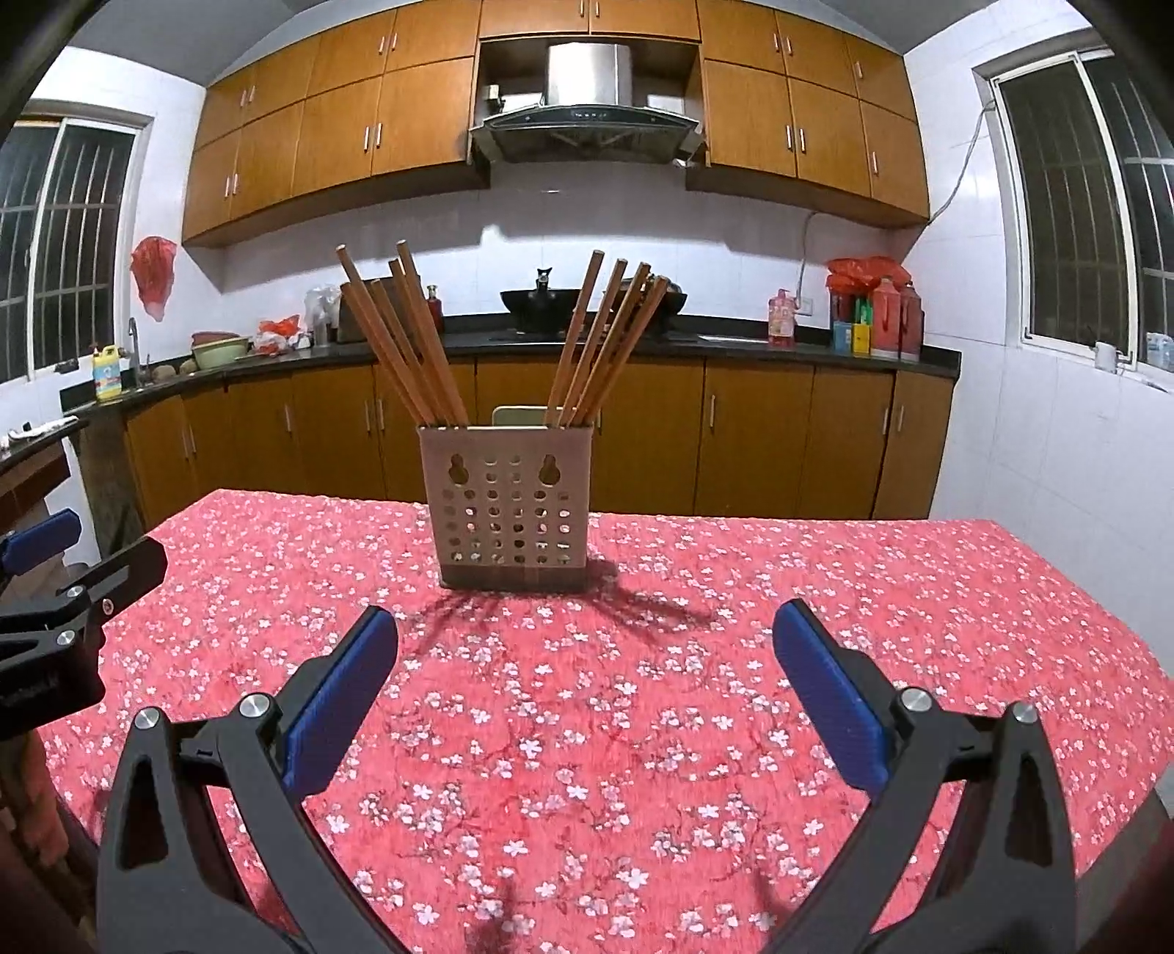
> For my depth test, please say which of the chopstick at pixel column 580, row 372 and the red flowered cloth at pixel column 605, row 770 is the farther object.
The chopstick
> The perforated utensil holder — how wide is it in reality?
12.8 cm
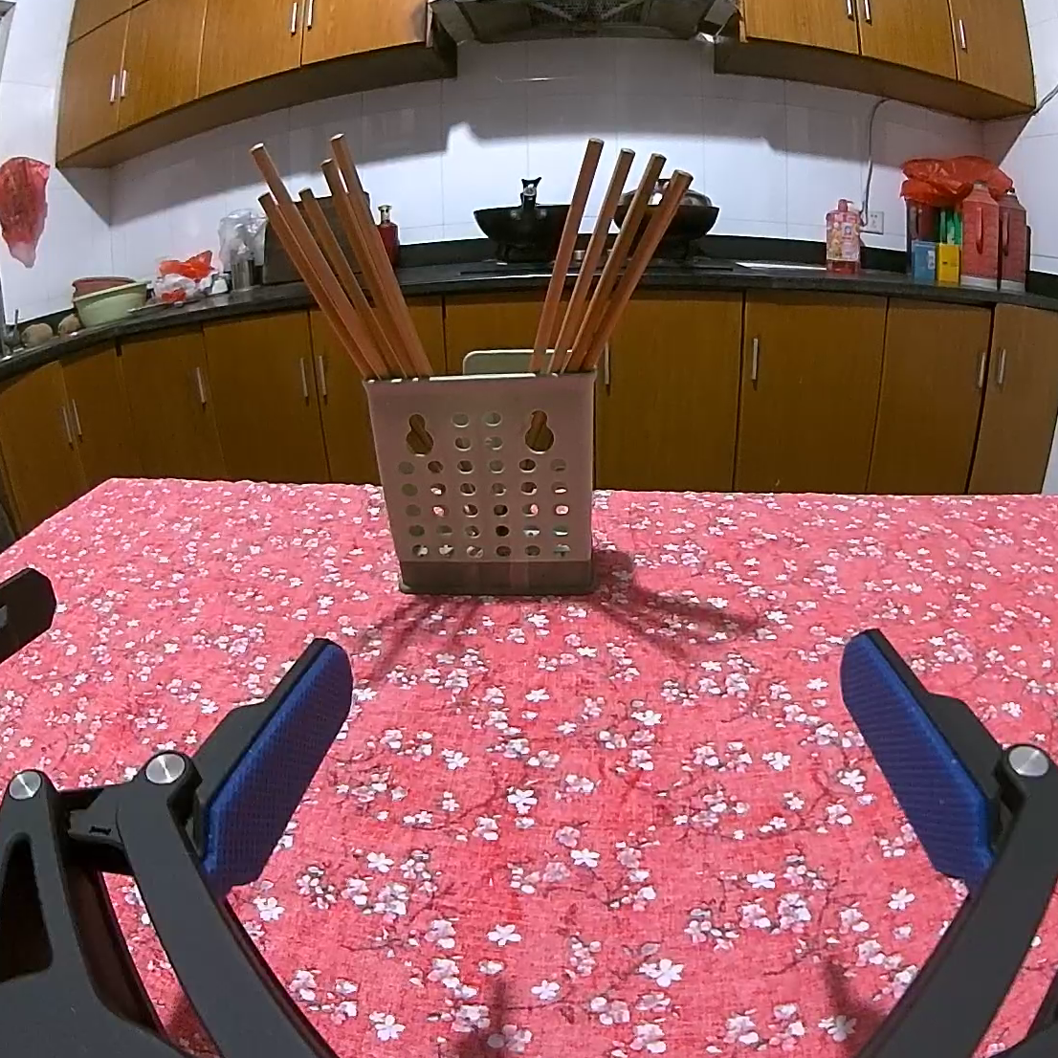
> For my depth test, please say which of the perforated utensil holder and the red flowered cloth at pixel column 606, row 839 is the farther object.
The perforated utensil holder
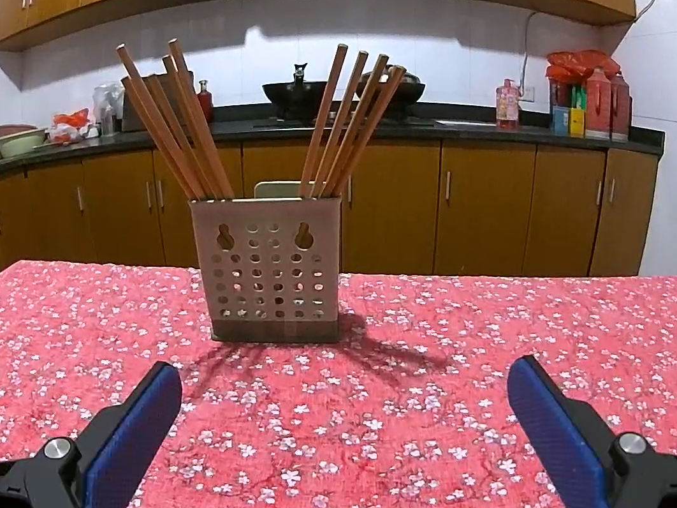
> For my depth test, please say which of the perforated utensil holder and the red flowered cloth is the farther object.
The perforated utensil holder
